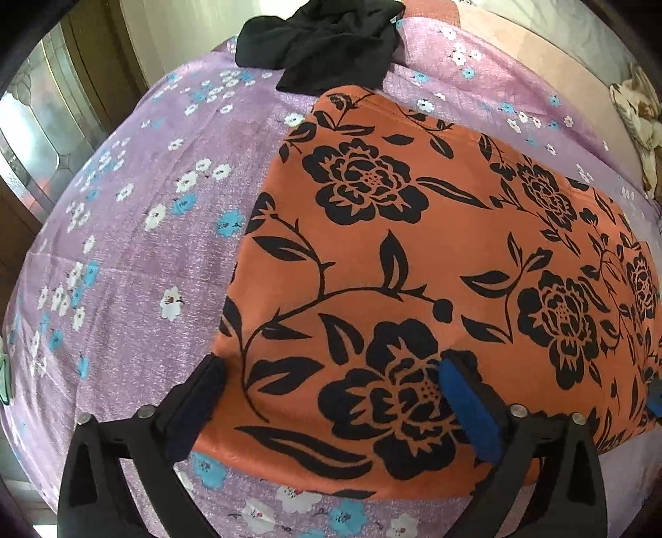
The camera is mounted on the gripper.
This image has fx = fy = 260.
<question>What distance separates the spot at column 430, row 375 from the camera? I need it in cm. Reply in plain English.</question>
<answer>Estimated at 10 cm.</answer>
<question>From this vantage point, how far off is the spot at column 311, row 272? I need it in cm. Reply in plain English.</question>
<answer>I'd estimate 12 cm.</answer>
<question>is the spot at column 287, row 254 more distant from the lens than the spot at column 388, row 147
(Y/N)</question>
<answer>N.</answer>
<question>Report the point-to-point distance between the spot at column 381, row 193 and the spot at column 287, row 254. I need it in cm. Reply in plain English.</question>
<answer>Looks like 7 cm.</answer>
